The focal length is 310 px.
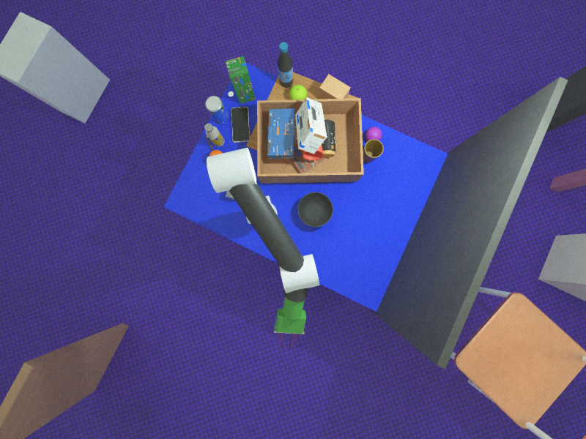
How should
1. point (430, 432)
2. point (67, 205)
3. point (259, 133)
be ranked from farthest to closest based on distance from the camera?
point (67, 205) > point (430, 432) > point (259, 133)

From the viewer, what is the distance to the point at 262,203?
0.728 m

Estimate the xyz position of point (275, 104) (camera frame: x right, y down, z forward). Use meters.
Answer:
(-0.067, -0.452, 1.225)

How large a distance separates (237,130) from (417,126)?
1.212 meters

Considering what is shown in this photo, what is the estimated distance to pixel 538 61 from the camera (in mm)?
1981

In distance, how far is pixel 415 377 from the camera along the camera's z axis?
1.799 m

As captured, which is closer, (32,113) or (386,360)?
(386,360)

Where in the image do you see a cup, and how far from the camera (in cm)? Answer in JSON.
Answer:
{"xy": [372, 150], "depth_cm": 128.4}

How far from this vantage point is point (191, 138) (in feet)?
6.479

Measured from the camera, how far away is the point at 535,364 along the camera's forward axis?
135.9cm

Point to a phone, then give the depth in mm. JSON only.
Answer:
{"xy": [240, 124], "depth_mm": 1319}

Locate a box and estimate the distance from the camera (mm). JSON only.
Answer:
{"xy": [281, 133], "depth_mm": 1206}

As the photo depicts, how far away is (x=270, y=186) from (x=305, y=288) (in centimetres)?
58.5

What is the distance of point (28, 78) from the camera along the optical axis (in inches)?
61.28

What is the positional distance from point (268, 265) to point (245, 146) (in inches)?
32.00

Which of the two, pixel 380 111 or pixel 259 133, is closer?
pixel 259 133

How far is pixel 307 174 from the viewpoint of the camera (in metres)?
1.177

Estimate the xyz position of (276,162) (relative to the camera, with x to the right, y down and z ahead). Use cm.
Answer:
(-6.9, -23.7, 130.4)

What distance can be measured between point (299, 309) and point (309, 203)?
529mm

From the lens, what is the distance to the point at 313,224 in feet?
4.097
